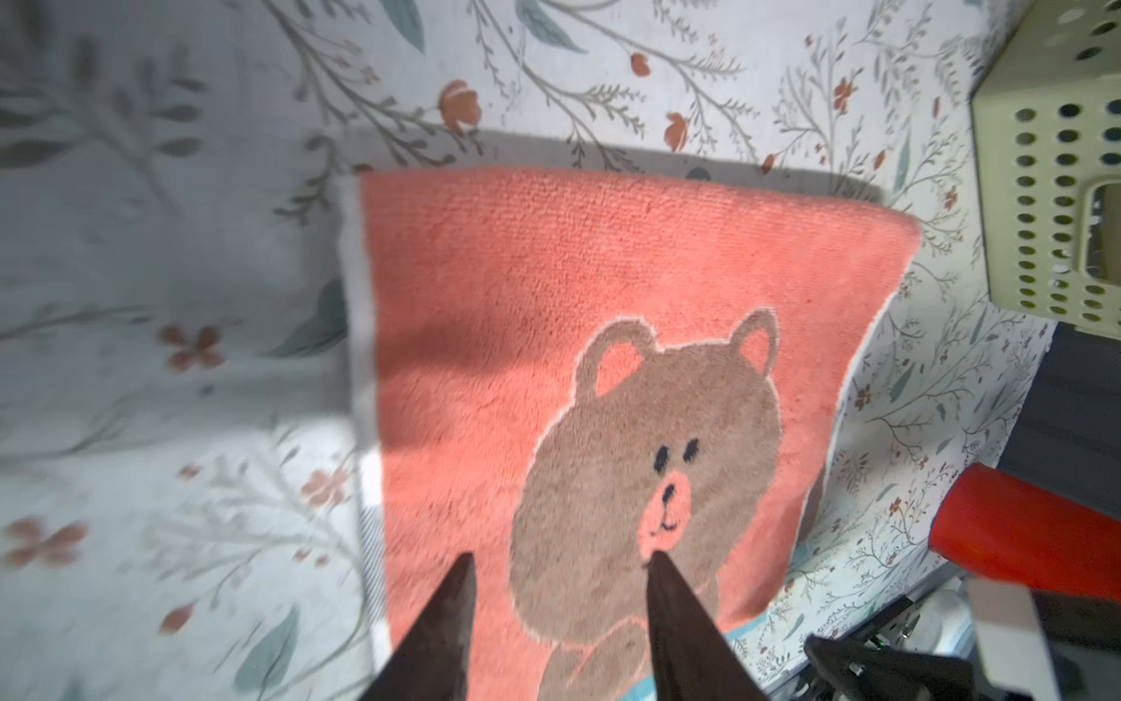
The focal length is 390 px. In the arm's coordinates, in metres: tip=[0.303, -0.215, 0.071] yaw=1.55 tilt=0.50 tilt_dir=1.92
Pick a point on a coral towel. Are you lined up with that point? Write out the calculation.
Coral towel: at (620, 332)
Going straight down, the gripper lands at: (491, 468)
Error right in the image ~ 0.049 m
Error up in the image ~ 0.040 m
Image right, in the arm's axes = (cos(yaw), sin(yaw)) = (cos(1.55), sin(1.55)) = (0.021, 1.000)
Image up, in the arm's axes = (-sin(yaw), cos(yaw)) = (-1.000, 0.021)
Move = error right * image right + error up * image up = 0.049 * (0.021, 1.000) + 0.040 * (-1.000, 0.021) = (-0.039, 0.050) m
Goal = tip + move = (0.303, -0.215) + (-0.039, 0.050) = (0.264, -0.165) m
Distance to move = sqrt((-0.039)**2 + 0.050**2) = 0.063 m
Lined up (within 0.02 m)? 0.063 >= 0.02, so no
